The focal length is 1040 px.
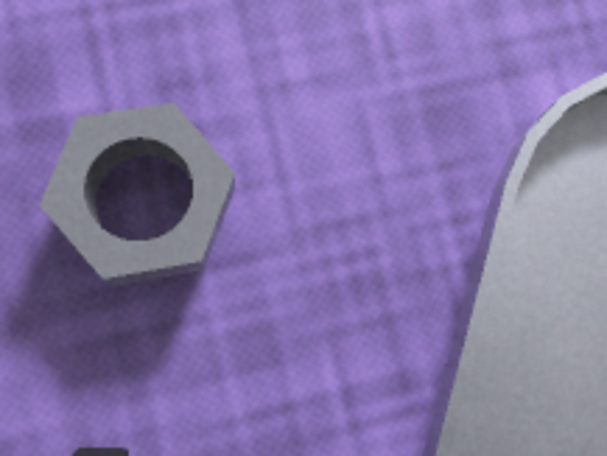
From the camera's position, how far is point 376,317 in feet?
0.735

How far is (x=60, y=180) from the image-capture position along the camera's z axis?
207 millimetres

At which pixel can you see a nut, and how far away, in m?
[118, 146], 0.213 m

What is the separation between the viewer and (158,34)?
0.230 metres

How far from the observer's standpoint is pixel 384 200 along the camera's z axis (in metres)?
0.228

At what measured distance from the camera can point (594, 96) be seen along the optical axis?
0.752 ft
